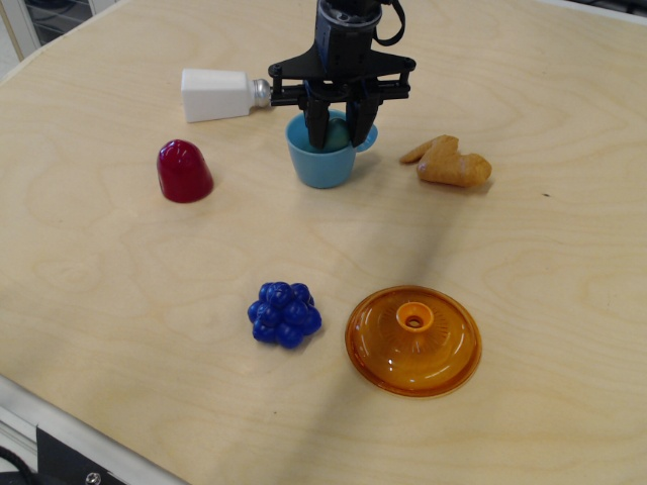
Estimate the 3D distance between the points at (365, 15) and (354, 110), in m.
0.090
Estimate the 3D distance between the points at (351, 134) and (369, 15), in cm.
10.7
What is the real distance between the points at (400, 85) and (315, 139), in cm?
7.3
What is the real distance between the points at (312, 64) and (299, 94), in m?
0.022
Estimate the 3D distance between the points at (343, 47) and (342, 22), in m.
0.022
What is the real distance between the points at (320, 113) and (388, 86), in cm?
5.4
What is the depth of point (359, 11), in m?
0.372
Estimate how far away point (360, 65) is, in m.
0.409
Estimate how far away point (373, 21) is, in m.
0.379
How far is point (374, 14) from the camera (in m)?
0.383
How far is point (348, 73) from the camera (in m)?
0.413
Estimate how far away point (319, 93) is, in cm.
42.5
